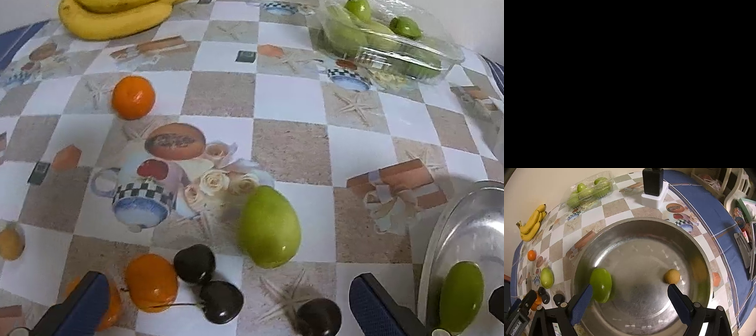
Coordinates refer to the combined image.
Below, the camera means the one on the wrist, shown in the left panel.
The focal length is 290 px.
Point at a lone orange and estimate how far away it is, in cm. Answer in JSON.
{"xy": [133, 98], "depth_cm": 23.2}
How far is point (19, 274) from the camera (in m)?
0.186
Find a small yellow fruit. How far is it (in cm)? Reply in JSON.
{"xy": [11, 241], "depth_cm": 18.1}
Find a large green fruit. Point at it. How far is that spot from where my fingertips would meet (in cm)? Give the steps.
Where the fingertips would meet: at (227, 264), depth ≈ 13.1 cm
Large green fruit: at (269, 227), depth ≈ 16.9 cm
Ahead = object depth − fingertip depth = 16.9 − 13.1 = 3.8 cm
Right of the fingertips ≈ 2.5 cm
Down from the fingertips ≈ -1.2 cm
Total distance = √(ahead² + right² + down²) = √(3.8² + 2.5² + (-1.2)²) = 4.7 cm
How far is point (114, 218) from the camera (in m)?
0.210
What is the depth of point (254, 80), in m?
0.275
